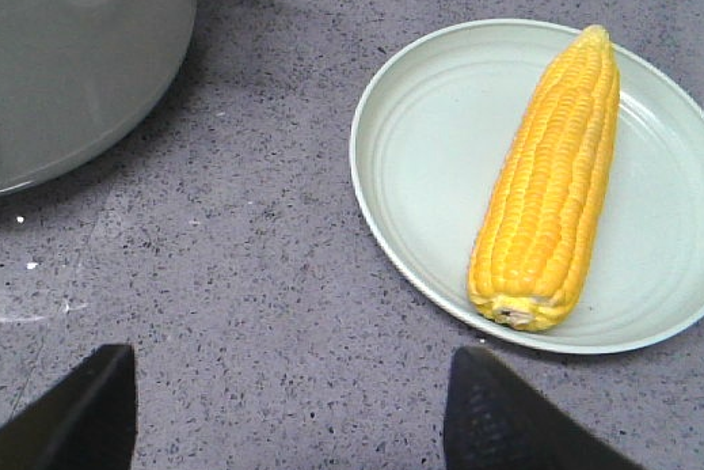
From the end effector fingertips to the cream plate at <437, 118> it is 0.280m.
